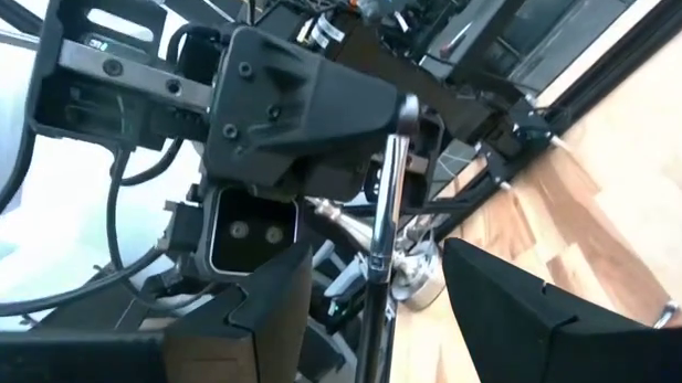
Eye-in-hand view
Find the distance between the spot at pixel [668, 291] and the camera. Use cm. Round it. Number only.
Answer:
30
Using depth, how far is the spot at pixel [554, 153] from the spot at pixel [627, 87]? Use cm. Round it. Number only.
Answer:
13
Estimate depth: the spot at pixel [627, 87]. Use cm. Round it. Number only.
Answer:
49
